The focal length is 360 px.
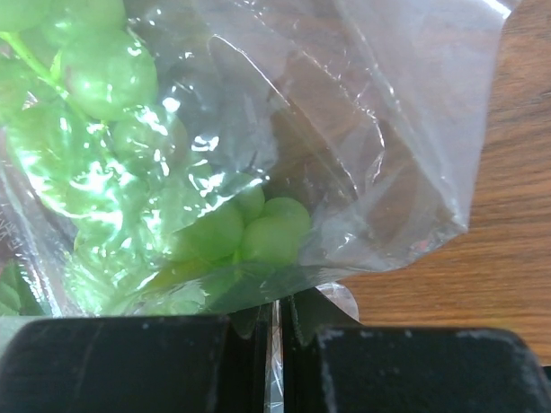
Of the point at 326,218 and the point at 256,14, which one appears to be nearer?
the point at 256,14

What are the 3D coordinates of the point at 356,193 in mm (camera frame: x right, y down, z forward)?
(30, -5, 130)

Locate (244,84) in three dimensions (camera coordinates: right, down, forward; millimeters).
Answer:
(-9, -37, 107)

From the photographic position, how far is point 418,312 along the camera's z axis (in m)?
0.169

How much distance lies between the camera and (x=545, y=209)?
122 millimetres

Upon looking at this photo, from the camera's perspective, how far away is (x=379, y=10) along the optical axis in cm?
9.0

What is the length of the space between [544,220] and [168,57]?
5.44 inches

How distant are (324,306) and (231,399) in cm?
4.6

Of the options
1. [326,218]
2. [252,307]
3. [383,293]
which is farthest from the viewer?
[383,293]

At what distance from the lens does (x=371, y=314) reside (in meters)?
0.174

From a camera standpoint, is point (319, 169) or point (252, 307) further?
point (319, 169)

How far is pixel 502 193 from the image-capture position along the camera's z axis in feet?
0.390

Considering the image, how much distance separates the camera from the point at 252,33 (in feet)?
0.325

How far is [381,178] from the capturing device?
0.126 metres

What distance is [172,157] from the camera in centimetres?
10.1

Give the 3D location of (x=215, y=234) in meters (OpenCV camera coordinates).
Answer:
(-0.017, 0.008, 0.098)

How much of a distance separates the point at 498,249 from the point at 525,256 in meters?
0.012

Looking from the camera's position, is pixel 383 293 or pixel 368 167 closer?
pixel 368 167

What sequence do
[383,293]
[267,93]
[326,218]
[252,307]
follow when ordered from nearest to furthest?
[252,307]
[267,93]
[326,218]
[383,293]

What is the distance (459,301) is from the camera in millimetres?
161

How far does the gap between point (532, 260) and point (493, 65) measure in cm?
8.8

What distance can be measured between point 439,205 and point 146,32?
0.357 ft

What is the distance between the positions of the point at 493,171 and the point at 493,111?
22 mm
